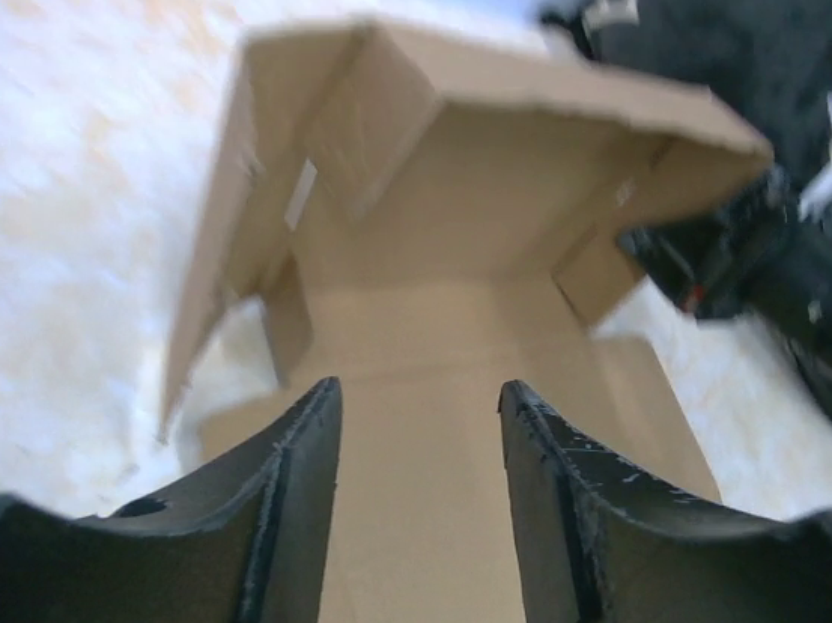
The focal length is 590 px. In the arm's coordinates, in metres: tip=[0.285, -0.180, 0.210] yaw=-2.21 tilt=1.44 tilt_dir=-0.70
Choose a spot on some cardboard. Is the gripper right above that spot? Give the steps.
Cardboard: pixel (425, 191)
Spot straight below the gripper: (266, 538)
Gap right in the image ≈ 0.041 m
Gap up in the image ≈ 0.174 m
Image right, in the arm's axes = (cos(yaw), sin(yaw)) = (cos(-2.21), sin(-2.21)) = (-0.597, -0.803)
Image up, in the arm's axes = (-sin(yaw), cos(yaw)) = (0.803, -0.597)
Move = gap right · image right + gap up · image up = 0.041 · (-0.597, -0.803) + 0.174 · (0.803, -0.597) = (0.115, -0.137) m
Target = tip + move = (0.285, -0.180) + (0.115, -0.137) = (0.400, -0.317) m
Distance to move = √(0.115² + (-0.137)²) = 0.179 m
Lined up (within 0.02 m)? 0.179 ≥ 0.02, so no
